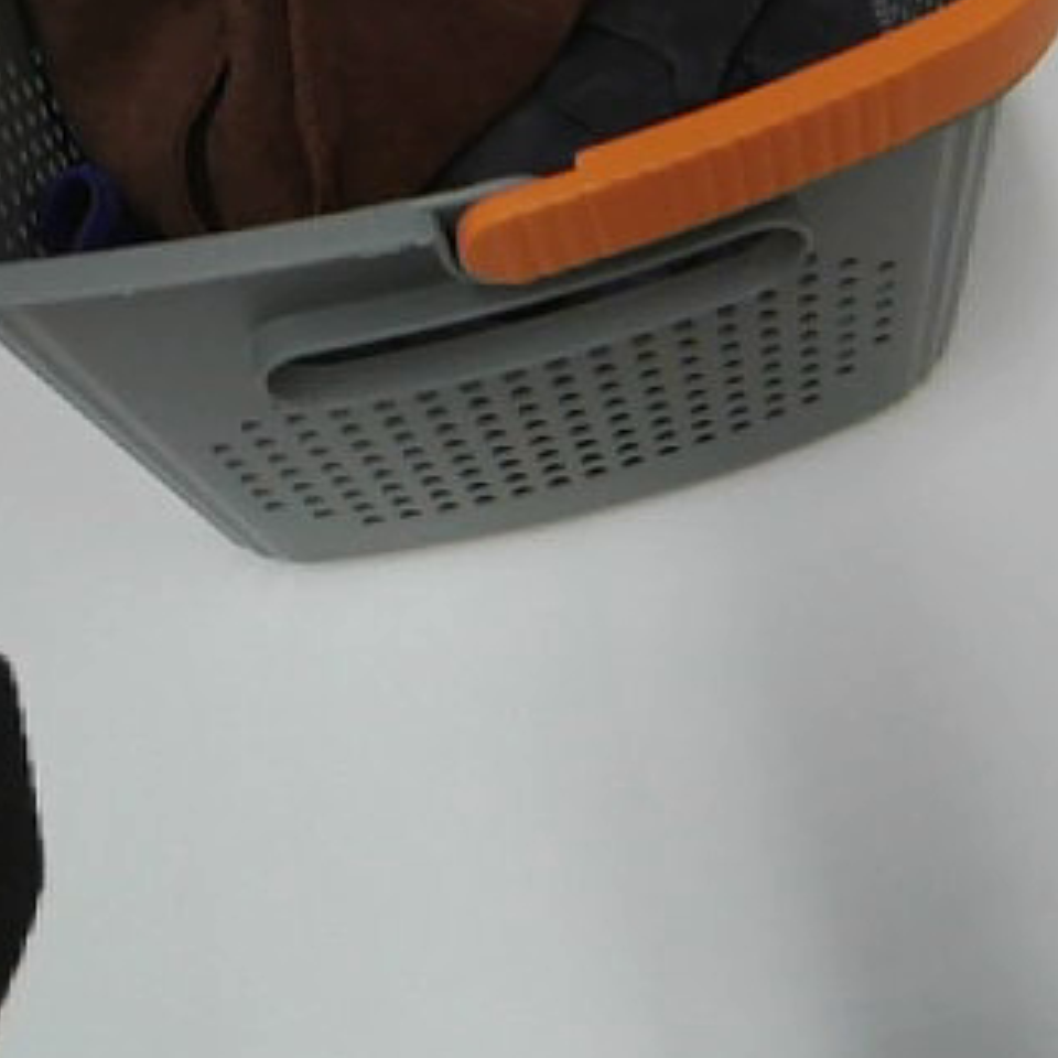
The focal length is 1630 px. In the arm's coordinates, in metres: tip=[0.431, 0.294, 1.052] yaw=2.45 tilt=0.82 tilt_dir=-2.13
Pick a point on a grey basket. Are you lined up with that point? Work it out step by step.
Grey basket: pixel (345, 398)
Going straight down, the gripper lands at: (792, 999)
Gap right in the image ≈ -0.091 m
Gap up in the image ≈ 0.115 m
Image right, in the arm's axes = (cos(yaw), sin(yaw)) = (cos(2.45), sin(2.45)) = (-0.770, 0.638)
Image up, in the arm's axes = (-sin(yaw), cos(yaw)) = (-0.638, -0.770)
Move = gap right × image right + gap up × image up = -0.091 × (-0.770, 0.638) + 0.115 × (-0.638, -0.770) = (-0.003, -0.147) m
Goal = tip + move = (0.431, 0.294) + (-0.003, -0.147) = (0.428, 0.147) m
Distance to move = √((-0.003)² + (-0.147)²) = 0.147 m
Lined up (within 0.02 m)? 0.147 ≥ 0.02, so no
